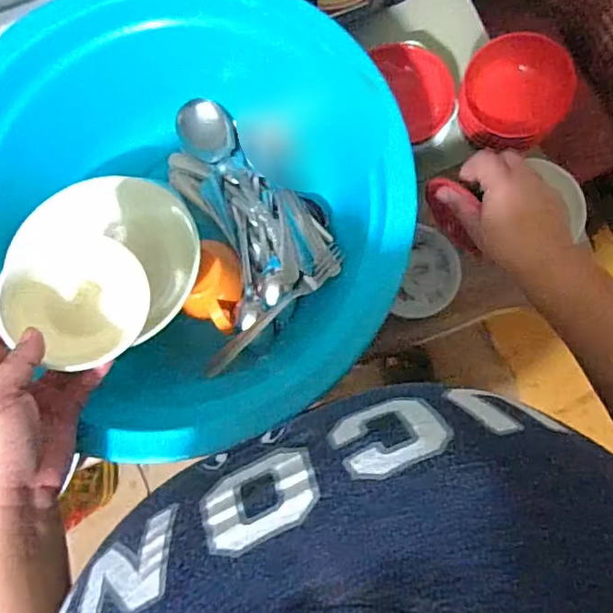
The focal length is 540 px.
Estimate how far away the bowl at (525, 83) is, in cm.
55.9
